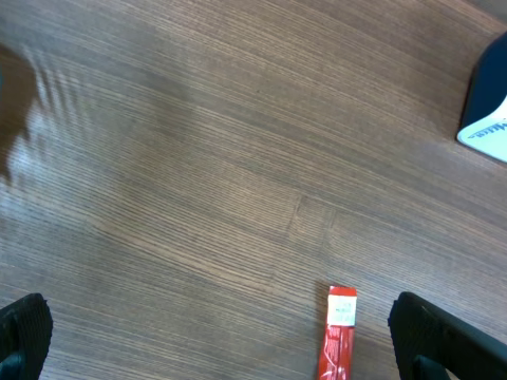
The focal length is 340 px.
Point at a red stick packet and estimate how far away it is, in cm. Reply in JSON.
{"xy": [342, 296], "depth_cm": 31.0}
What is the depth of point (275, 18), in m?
0.34
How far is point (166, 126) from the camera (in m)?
0.30
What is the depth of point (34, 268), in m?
0.27
